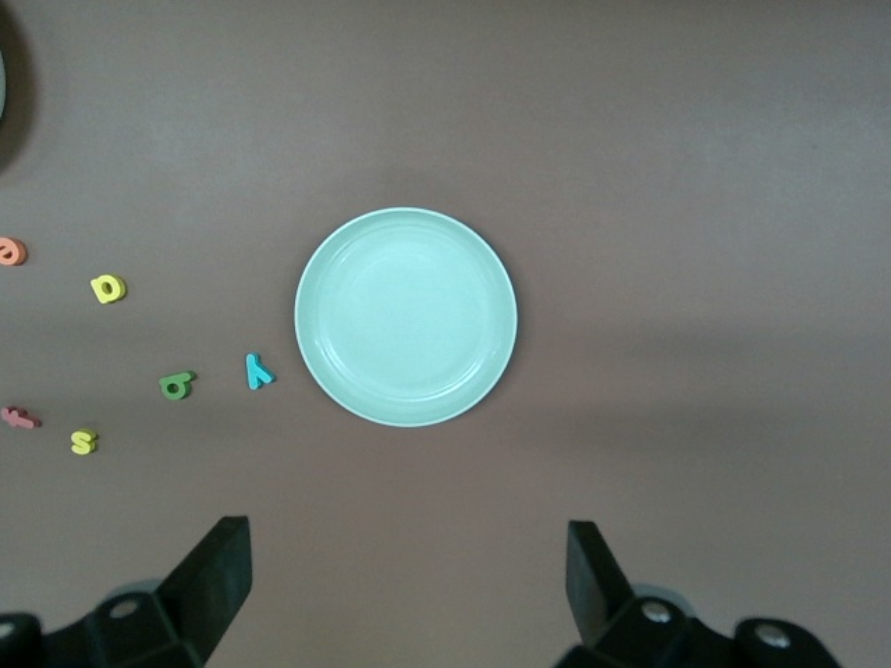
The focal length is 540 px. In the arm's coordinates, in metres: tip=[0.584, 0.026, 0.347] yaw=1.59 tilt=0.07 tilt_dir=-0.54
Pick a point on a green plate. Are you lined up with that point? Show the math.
Green plate: at (407, 305)
Going straight down, the gripper lands at: (448, 335)
Error right in the picture ≈ -0.036 m
Error up in the picture ≈ 0.028 m
Picture right, in the arm's axes = (cos(yaw), sin(yaw)) = (cos(1.59), sin(1.59)) = (-0.019, 1.000)
Picture up, in the arm's axes = (-sin(yaw), cos(yaw)) = (-1.000, -0.019)
Move = error right × picture right + error up × picture up = -0.036 × (-0.019, 1.000) + 0.028 × (-1.000, -0.019) = (-0.027, -0.037) m
New position = tip + move = (0.584, 0.026) + (-0.027, -0.037) = (0.557, -0.011) m
Length of the move = √((-0.027)² + (-0.037)²) = 0.046 m
Lined up (within 0.02 m)? 0.046 ≥ 0.02, so no
